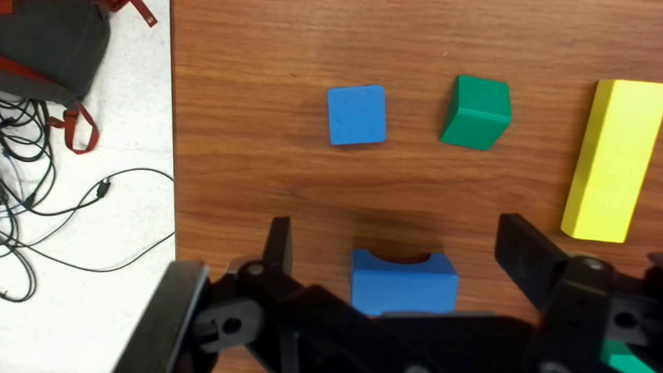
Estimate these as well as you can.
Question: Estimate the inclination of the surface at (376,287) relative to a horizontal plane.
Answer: ~3 deg

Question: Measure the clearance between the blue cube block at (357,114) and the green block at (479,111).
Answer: ~1.4 in

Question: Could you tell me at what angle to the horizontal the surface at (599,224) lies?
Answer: ~3 deg

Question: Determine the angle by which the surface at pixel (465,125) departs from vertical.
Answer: ~44 deg

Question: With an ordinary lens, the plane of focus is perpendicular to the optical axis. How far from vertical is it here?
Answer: ~74 deg

